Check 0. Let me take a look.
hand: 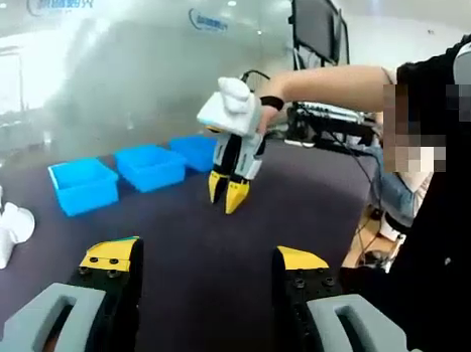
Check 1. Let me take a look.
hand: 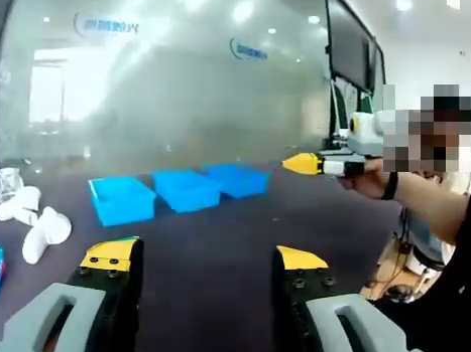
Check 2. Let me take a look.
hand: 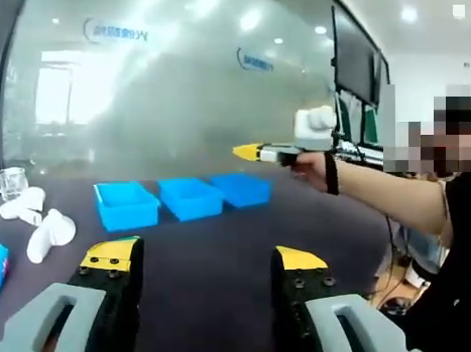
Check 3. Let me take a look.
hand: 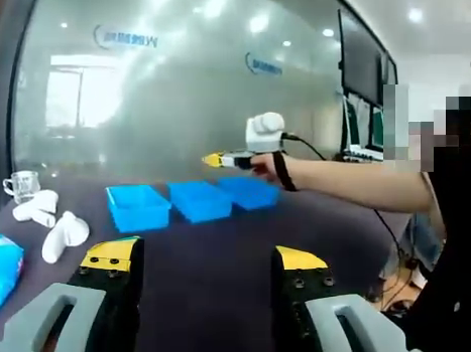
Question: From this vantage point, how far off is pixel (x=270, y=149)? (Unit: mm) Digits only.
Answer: 391

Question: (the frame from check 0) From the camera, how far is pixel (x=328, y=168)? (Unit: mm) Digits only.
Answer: 570

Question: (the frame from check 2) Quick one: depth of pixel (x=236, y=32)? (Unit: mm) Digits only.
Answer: 800

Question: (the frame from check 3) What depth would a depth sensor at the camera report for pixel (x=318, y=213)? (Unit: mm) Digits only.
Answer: 562

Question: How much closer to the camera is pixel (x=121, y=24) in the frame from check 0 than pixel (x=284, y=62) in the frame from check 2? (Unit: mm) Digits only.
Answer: 526

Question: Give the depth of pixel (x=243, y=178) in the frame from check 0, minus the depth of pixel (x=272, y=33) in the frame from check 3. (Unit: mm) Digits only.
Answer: -587

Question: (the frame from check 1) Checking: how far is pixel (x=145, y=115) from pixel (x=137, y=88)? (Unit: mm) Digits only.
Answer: 100

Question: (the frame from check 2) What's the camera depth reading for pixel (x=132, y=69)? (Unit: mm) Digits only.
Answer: 591

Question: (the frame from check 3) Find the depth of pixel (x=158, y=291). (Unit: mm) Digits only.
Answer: 242

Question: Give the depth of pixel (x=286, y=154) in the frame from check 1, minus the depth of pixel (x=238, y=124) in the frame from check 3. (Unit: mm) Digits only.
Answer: 309

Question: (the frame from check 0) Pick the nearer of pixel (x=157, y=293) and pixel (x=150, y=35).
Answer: pixel (x=157, y=293)

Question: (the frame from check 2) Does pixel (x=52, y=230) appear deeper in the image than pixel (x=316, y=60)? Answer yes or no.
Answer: No.

